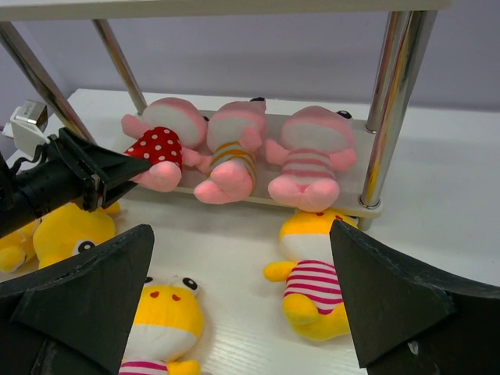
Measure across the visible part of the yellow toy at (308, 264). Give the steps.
Real size ≈ 15.6 cm
Opposite edges: (304, 337), (312, 213)
Size in pixels = √((312 − 304)² + (337 − 213)²) = 124 px
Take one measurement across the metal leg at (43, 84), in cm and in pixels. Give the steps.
Real size ≈ 2.5 cm
Opposite edges: (36, 90), (51, 79)
Size in pixels = √((51 − 36)² + (90 − 79)²) = 19 px
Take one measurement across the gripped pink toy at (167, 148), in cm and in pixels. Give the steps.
Real size ≈ 14.7 cm
Opposite edges: (161, 99), (173, 189)
Size in pixels = √((173 − 161)² + (189 − 99)²) = 91 px
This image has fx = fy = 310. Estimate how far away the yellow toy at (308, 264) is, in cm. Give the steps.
Distance = focal length × real size ÷ size in pixels = 310 × 15.6 ÷ 124 = 39.0 cm
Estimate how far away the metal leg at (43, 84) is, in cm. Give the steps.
Distance = focal length × real size ÷ size in pixels = 310 × 2.5 ÷ 19 = 40.8 cm
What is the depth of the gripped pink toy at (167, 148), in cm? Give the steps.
Distance = focal length × real size ÷ size in pixels = 310 × 14.7 ÷ 91 = 50.1 cm
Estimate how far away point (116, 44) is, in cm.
53.6
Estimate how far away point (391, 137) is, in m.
0.334
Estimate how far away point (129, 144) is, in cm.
58.9
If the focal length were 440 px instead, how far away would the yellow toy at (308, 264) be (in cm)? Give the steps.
Distance = focal length × real size ÷ size in pixels = 440 × 15.6 ÷ 124 = 55.4 cm
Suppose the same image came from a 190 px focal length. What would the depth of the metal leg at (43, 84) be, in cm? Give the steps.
Distance = focal length × real size ÷ size in pixels = 190 × 2.5 ÷ 19 = 25.0 cm
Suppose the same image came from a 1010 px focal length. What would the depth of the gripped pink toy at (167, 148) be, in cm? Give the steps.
Distance = focal length × real size ÷ size in pixels = 1010 × 14.7 ÷ 91 = 163.2 cm
